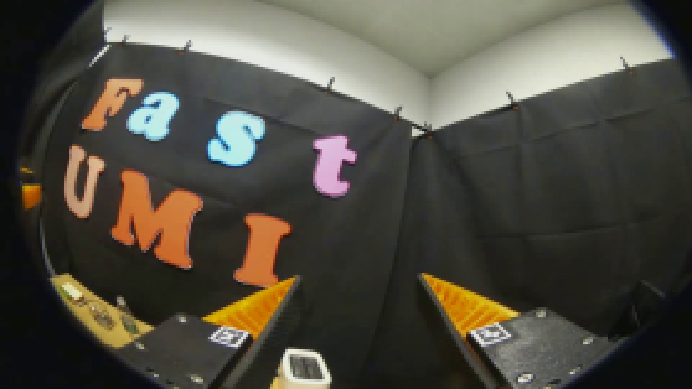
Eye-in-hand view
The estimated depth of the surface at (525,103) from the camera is 623 millimeters.
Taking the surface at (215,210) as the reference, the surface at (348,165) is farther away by 213 millimeters.
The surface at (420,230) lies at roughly 851 millimeters from the camera.
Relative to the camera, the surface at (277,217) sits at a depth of 709 millimeters.
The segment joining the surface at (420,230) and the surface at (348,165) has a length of 398 millimeters.
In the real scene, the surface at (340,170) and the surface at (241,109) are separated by 437 millimeters, point to point.
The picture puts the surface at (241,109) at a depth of 697 millimeters.
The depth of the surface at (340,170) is 813 millimeters.
